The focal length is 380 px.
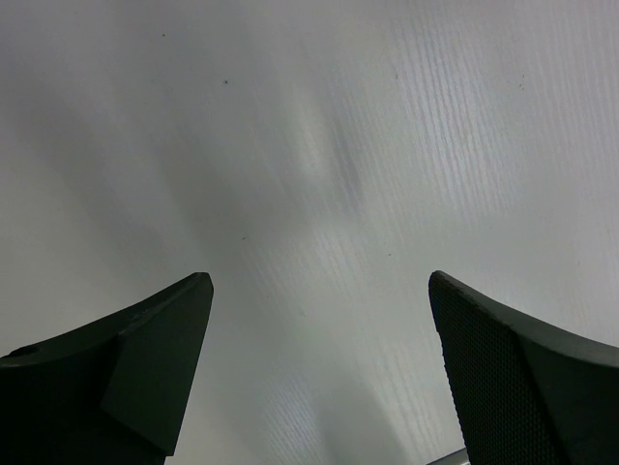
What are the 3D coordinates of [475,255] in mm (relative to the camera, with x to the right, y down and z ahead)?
(100, 14, 233)

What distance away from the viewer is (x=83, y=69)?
17.3 cm

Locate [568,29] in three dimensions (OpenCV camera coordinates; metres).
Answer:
(0.134, -0.107, 0.197)

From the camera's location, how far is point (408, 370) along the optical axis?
25.5 centimetres

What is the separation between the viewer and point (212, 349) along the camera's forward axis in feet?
0.749

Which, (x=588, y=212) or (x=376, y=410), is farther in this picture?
(x=376, y=410)

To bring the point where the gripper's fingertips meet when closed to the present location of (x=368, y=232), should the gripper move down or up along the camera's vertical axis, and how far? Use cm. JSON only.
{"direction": "up", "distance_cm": 2.0}

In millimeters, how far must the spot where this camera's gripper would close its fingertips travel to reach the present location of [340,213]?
71

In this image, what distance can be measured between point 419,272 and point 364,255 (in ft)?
0.124

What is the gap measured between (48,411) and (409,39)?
201 millimetres

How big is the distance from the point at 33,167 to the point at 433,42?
20.9cm

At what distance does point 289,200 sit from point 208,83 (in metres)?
0.070

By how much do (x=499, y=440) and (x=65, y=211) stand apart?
0.685 ft

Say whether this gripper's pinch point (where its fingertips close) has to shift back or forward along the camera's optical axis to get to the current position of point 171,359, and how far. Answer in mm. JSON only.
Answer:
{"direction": "back", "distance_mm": 38}

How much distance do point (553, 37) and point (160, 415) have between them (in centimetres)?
24.7

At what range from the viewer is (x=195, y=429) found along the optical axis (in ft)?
0.806

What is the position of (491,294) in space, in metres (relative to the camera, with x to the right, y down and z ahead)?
(0.115, 0.040, 0.244)

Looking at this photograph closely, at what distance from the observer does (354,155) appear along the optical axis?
7.99 inches

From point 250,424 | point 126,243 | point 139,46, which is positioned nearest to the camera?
point 139,46

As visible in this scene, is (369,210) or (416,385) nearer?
(369,210)

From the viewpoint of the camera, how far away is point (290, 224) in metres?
0.210

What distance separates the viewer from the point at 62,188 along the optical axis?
188 millimetres

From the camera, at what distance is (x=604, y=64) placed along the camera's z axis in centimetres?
20.6

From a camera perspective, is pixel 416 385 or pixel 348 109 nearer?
pixel 348 109

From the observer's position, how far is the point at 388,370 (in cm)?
25.2

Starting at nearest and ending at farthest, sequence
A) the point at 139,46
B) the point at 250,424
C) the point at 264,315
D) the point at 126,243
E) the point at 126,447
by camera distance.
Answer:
the point at 126,447 → the point at 139,46 → the point at 126,243 → the point at 264,315 → the point at 250,424

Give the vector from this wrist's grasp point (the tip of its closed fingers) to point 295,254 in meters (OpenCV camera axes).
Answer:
(-0.012, -0.007, 0.067)
